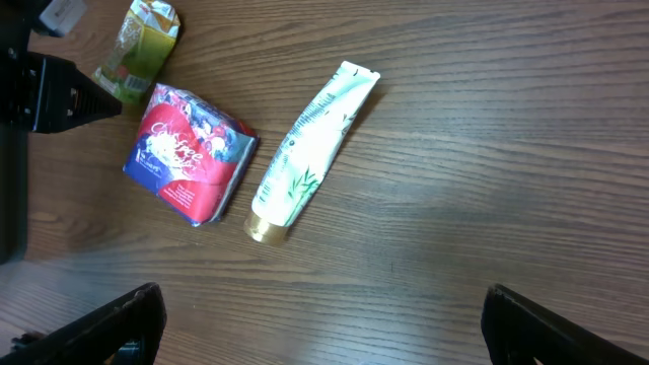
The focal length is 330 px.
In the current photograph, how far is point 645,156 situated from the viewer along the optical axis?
28.0cm

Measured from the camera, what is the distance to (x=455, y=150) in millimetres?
329

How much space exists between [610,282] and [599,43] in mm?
213

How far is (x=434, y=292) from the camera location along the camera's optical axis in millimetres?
336

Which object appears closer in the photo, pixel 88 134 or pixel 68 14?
pixel 68 14

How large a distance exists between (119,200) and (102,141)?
0.303ft

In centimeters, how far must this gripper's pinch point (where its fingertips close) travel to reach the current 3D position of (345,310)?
29.4

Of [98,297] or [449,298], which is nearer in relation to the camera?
[449,298]

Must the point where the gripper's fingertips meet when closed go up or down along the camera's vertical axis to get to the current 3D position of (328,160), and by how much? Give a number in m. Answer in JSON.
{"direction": "up", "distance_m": 0.056}

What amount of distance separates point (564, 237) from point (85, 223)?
0.614m

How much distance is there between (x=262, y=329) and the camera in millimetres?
399

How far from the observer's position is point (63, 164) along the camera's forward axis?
0.510m

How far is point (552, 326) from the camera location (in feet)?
0.222

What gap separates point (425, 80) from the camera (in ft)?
1.108

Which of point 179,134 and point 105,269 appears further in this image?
point 105,269

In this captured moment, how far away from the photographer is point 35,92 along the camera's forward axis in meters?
0.268

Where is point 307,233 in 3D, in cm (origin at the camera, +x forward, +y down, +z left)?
(38.0, 6.1, 1.6)

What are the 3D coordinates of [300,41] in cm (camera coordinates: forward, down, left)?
(38.2, -16.3, 2.4)

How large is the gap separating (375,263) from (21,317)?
60.6 cm

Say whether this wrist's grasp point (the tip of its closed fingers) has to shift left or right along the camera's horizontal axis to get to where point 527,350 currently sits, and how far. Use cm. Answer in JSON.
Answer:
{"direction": "right", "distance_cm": 4.8}

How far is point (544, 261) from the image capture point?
0.999ft

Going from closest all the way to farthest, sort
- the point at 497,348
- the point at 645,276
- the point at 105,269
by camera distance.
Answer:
the point at 497,348
the point at 645,276
the point at 105,269

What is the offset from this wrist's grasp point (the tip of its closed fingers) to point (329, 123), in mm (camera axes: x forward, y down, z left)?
(231, -92, -8)

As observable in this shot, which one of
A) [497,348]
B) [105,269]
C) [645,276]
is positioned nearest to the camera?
[497,348]

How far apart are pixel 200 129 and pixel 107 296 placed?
319 millimetres

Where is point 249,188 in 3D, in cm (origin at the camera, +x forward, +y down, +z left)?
(40.4, 0.9, 8.8)

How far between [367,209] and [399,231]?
0.133ft
